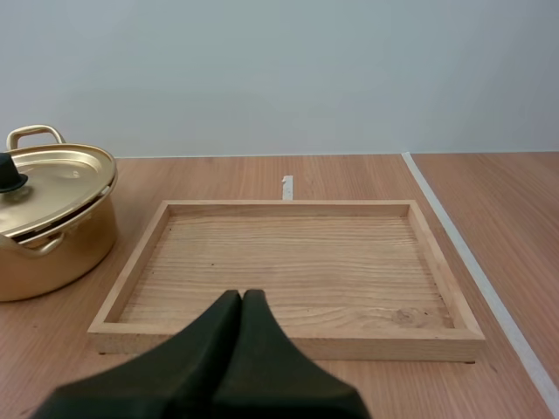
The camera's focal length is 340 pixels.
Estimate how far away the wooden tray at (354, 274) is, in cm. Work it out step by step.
True size ≈ 25.9 cm
Edges: (119, 277), (456, 281)
Size in the image = √((456 − 119)² + (281 − 277)²) = 337 px
Depth = focal length × true size / size in the image = 340 × 25.9 / 337 = 26.1 cm
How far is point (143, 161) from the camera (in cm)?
48.0
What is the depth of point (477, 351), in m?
0.220
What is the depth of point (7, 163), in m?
0.272
